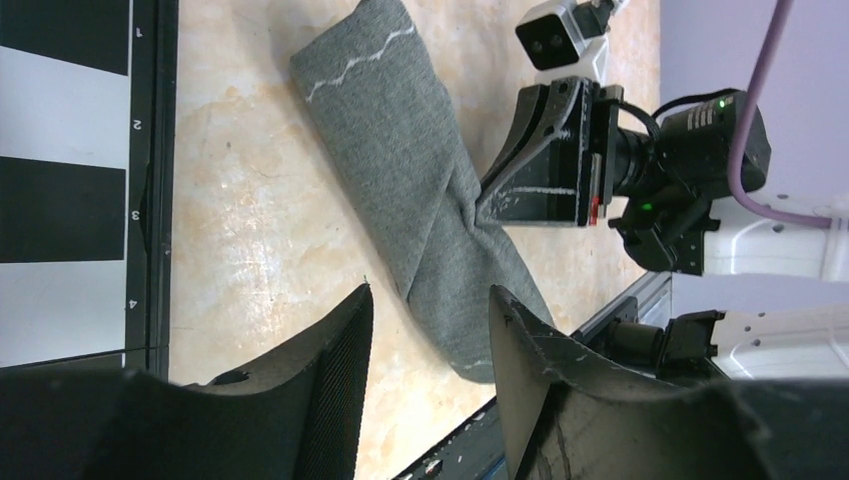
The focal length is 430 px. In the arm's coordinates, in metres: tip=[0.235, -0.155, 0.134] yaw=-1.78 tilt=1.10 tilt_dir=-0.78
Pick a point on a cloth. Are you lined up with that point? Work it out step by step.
Cloth: at (369, 85)
Where the gripper would land if it went straight down: (268, 271)
Offset right in the image ≈ 0.039 m
Offset up in the image ≈ 0.100 m
Image right, in the arm's axes = (cos(yaw), sin(yaw)) = (cos(-1.78), sin(-1.78)) = (-0.208, -0.978)
Image up, in the arm's axes = (-sin(yaw), cos(yaw)) = (0.978, -0.208)
Move = offset right * image right + offset up * image up = 0.039 * (-0.208, -0.978) + 0.100 * (0.978, -0.208) = (0.090, -0.059) m
New position = tip + move = (0.235, -0.155) + (0.090, -0.059) = (0.325, -0.214) m
Distance to move = sqrt(0.090^2 + (-0.059)^2) = 0.108 m
Lined up (within 0.02 m)? 0.108 >= 0.02, so no
